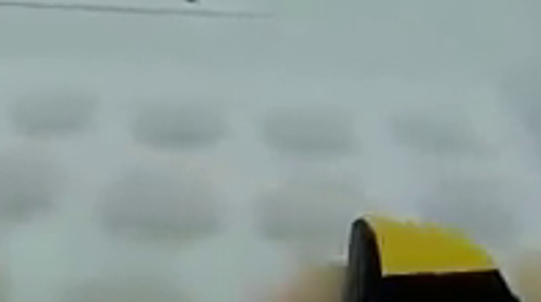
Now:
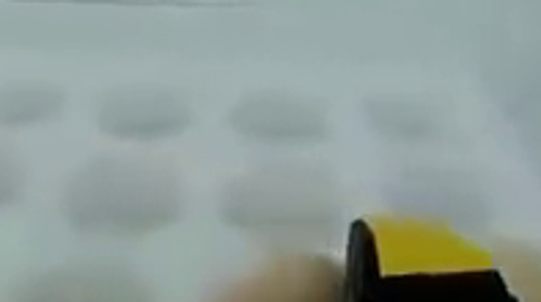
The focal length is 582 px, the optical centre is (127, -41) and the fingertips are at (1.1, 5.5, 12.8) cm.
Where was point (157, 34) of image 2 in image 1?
[180, 44]
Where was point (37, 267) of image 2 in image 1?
[73, 278]
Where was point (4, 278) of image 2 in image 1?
[43, 290]
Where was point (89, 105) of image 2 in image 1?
[120, 116]
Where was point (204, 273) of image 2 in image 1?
[243, 285]
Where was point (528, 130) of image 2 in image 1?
out of view
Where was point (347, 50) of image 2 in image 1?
[367, 63]
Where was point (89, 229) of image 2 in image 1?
[125, 241]
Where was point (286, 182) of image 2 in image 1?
[317, 195]
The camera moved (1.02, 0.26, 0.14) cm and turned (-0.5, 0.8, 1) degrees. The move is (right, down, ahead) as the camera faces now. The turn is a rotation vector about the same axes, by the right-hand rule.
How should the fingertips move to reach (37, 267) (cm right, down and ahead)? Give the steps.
In image 1: (73, 278)
Lens distortion: too large to triangulate
Depth: about 15.1 cm
Right of the camera: about -2.6 cm
Down from the camera: about 9.0 cm
Offset = (right, down, depth) - fingertips = (-2.6, 9.0, 15.1) - (1.1, 5.5, 12.8) = (-3.7, 3.5, 2.3) cm
Is that point where the fingertips would close? no
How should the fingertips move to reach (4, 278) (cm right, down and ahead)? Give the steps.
In image 1: (43, 290)
Lens distortion: too large to triangulate
Depth: about 14.7 cm
Right of the camera: about -3.6 cm
Down from the camera: about 9.2 cm
Offset = (right, down, depth) - fingertips = (-3.6, 9.2, 14.7) - (1.1, 5.5, 12.8) = (-4.7, 3.7, 1.9) cm
Is that point where the fingertips would close? no
